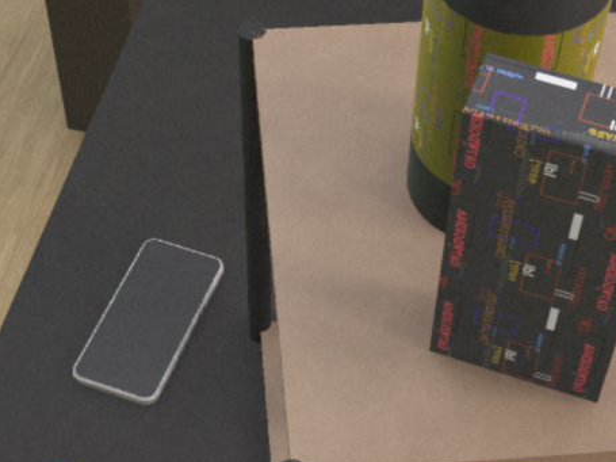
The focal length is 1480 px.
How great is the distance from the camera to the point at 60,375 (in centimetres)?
111.3

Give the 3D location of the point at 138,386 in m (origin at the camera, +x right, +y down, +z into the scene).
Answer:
(-0.125, 0.115, 1.098)

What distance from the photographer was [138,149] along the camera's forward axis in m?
1.252

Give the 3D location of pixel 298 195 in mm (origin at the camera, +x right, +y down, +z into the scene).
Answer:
(-5, -19, 806)

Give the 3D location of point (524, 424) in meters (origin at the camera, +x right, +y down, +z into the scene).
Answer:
(0.106, 0.095, 0.719)

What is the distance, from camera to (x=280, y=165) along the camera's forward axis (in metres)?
0.819

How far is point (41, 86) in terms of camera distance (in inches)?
100.97

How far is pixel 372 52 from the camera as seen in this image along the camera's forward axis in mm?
874

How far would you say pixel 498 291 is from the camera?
686 mm

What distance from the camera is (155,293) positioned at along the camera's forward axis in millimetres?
1151

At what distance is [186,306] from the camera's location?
1.143m

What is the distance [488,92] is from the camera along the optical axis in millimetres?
610
